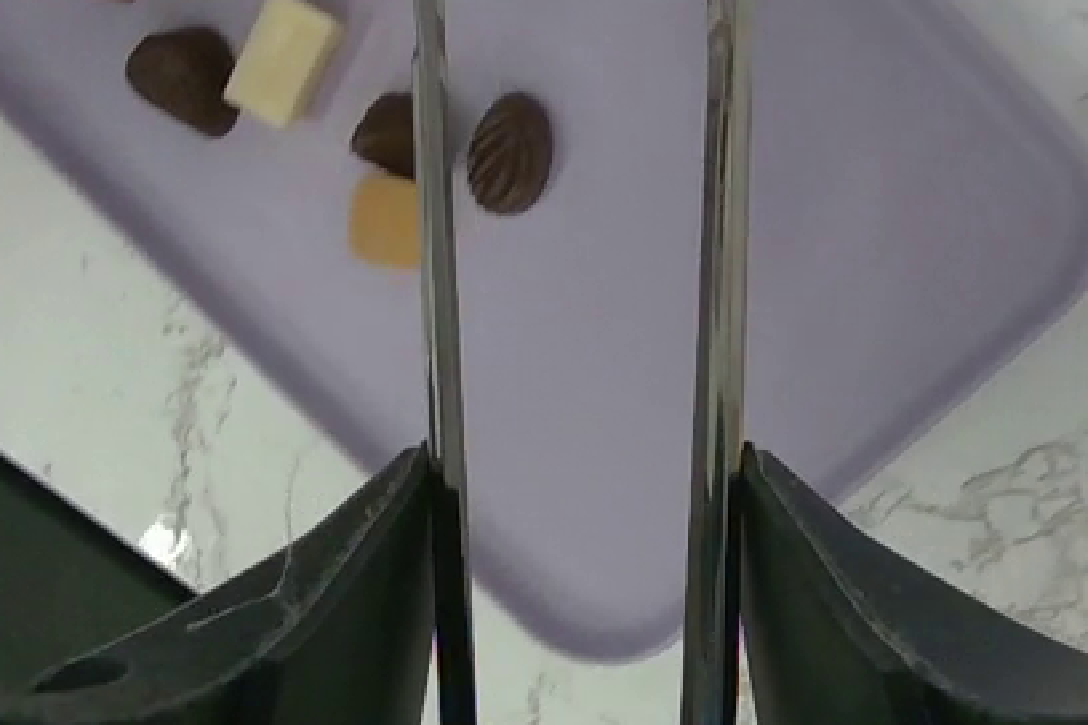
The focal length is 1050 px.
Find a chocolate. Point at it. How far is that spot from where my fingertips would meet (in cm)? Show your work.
Where the fingertips would meet: at (584, 470), depth ~ 14.9 cm
Chocolate: at (284, 57), depth ~ 30.2 cm
Ahead = object depth - fingertip depth = 30.2 - 14.9 = 15.3 cm
Right of the fingertips ~ -8.9 cm
Down from the fingertips ~ -9.8 cm
Straight-line distance = sqrt(ahead**2 + right**2 + down**2) = sqrt(15.3**2 + (-8.9)**2 + (-9.8)**2) = 20.2 cm
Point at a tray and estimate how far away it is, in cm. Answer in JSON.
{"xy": [870, 270], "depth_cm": 30.5}
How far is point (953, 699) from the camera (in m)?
0.061
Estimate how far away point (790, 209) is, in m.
0.304
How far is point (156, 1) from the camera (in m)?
0.320
